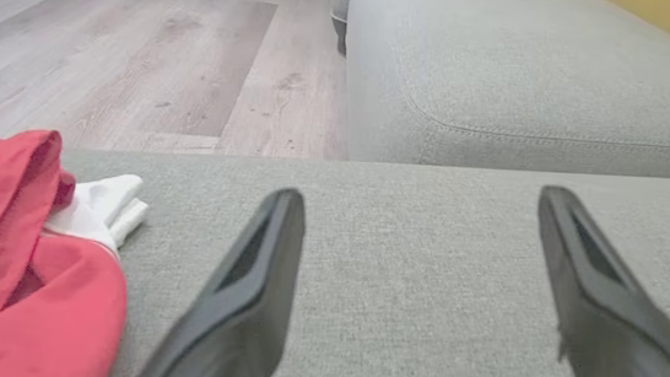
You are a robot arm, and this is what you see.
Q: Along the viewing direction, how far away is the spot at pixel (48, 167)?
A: The spot at pixel (48, 167) sits about 27.3cm away.
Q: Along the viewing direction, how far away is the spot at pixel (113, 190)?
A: The spot at pixel (113, 190) sits about 30.8cm away.
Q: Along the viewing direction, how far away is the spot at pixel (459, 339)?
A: The spot at pixel (459, 339) sits about 24.7cm away.
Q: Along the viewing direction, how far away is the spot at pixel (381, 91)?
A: The spot at pixel (381, 91) sits about 74.0cm away.
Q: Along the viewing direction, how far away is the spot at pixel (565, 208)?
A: The spot at pixel (565, 208) sits about 9.1cm away.
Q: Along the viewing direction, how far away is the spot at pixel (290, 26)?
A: The spot at pixel (290, 26) sits about 206.2cm away.
